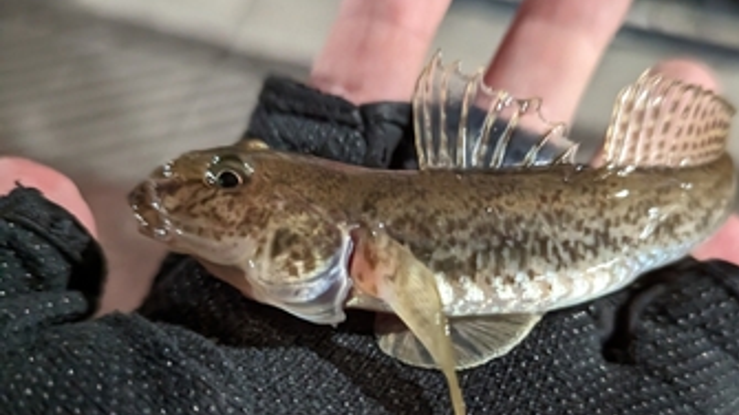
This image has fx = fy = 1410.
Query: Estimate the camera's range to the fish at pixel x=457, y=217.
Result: Approx. 0.206 metres.
